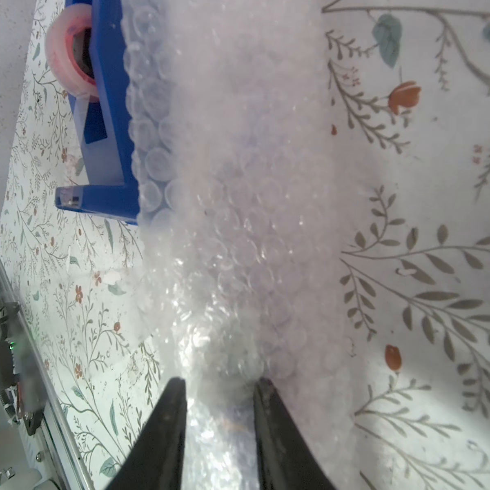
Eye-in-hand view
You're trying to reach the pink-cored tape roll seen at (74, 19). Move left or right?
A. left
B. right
A
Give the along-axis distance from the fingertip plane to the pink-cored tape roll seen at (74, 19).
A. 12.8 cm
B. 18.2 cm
A
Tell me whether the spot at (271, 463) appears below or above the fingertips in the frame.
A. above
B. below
B
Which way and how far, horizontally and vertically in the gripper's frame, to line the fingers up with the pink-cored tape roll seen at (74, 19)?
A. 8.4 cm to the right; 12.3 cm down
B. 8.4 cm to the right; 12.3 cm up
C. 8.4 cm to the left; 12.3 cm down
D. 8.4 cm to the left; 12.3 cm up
D
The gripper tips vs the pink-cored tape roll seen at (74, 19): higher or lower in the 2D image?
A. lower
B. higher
A
